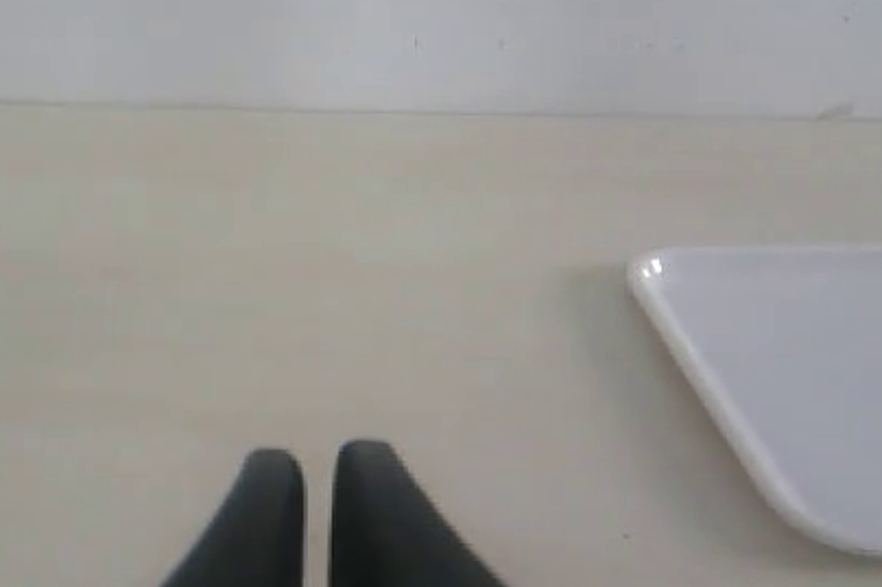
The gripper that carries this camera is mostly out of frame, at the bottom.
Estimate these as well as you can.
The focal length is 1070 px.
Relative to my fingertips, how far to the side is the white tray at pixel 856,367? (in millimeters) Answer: right: 224 millimeters
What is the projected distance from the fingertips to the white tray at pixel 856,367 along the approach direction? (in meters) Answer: 0.312 meters
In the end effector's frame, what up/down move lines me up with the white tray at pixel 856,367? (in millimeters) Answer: down: 120 millimeters
